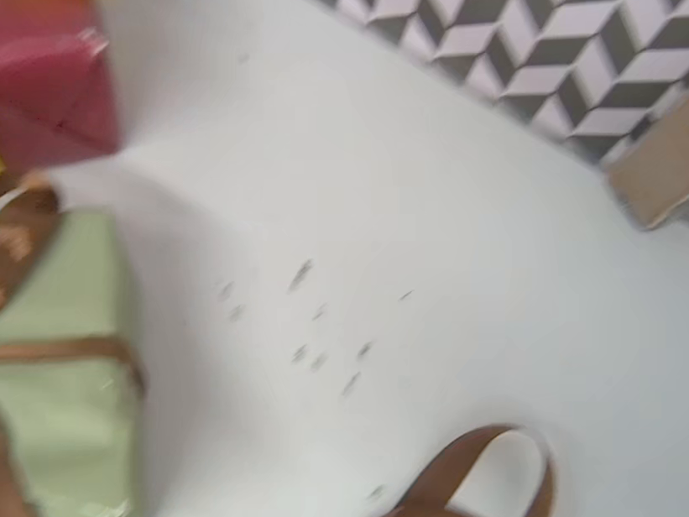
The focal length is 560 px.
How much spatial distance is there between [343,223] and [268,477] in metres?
0.158

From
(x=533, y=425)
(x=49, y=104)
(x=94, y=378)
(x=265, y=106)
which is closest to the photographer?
(x=94, y=378)

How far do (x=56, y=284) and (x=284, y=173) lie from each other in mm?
183

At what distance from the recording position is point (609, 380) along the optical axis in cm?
37.7

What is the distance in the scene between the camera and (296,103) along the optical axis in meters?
0.408

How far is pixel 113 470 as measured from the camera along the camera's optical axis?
7.95 inches

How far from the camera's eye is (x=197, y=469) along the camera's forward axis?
275 mm

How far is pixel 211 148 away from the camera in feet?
1.215

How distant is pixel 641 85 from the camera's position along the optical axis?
41.3 centimetres

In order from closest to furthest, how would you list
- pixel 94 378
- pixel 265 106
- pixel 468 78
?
pixel 94 378 < pixel 265 106 < pixel 468 78

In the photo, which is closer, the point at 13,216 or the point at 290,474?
the point at 13,216

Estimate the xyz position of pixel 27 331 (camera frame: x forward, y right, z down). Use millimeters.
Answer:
(211, -131, 27)

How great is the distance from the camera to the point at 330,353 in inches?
12.99

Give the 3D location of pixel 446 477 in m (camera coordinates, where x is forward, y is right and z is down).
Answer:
(0.313, 0.054, 0.112)

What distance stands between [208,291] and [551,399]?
208 mm

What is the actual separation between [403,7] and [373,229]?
0.508 feet

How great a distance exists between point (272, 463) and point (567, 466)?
0.548 feet

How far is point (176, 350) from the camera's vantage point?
0.302 meters

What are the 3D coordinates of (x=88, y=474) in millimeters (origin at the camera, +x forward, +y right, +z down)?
(196, -99, 78)

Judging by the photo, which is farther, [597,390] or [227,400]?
[597,390]

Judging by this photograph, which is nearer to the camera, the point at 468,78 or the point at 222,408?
the point at 222,408

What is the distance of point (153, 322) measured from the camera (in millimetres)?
305

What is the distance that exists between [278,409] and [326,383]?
3.2 cm
